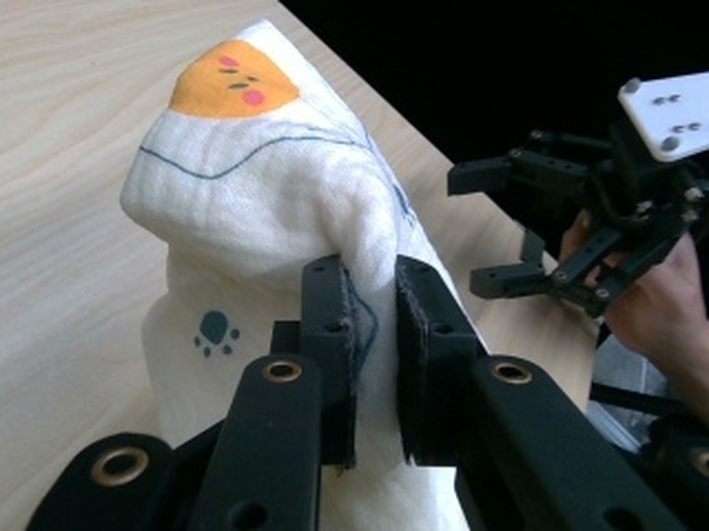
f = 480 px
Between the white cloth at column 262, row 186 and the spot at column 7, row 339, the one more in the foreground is the white cloth at column 262, row 186.
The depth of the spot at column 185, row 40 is 13.1 in.
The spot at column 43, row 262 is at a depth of 8.0 in.
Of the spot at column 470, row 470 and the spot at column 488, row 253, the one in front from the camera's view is the spot at column 470, row 470.
